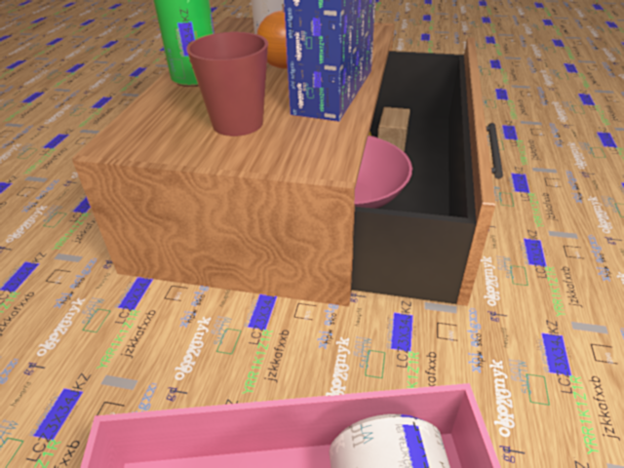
Question: Is the spot at (181, 350) farther from the camera than the block @ (394, 126)?
Answer: no

Question: Is the spot at (555, 300) farther from the camera than the cup @ (231, 80)?
Answer: yes

Question: Is the spot at (231, 42) farther from the camera than the spot at (372, 127)?
Answer: no

Question: Is the spot at (305, 290) farther from the camera than the spot at (251, 387)?
Answer: yes

Question: Depth to the spot at (129, 147), please. (Unit: cm) Digits only.
Answer: 52.2

Question: What's the 3D distance the spot at (129, 147) to the cup @ (231, 80)? (Unit: cm) Digits only.
Answer: 13.6

